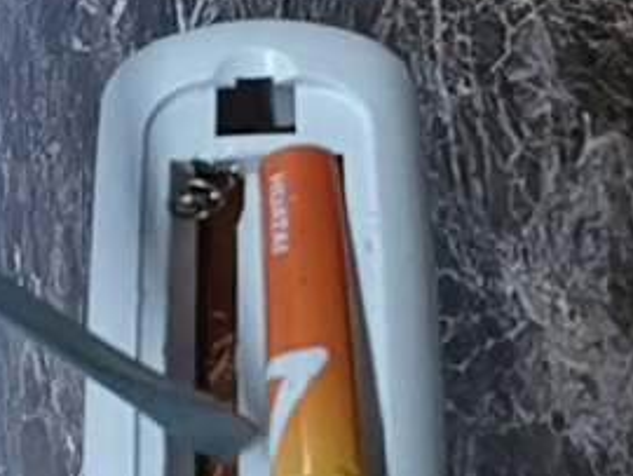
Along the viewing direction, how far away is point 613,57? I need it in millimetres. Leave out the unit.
121
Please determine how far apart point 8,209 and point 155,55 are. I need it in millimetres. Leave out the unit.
331
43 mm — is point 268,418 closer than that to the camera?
no
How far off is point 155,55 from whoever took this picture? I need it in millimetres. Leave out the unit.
104
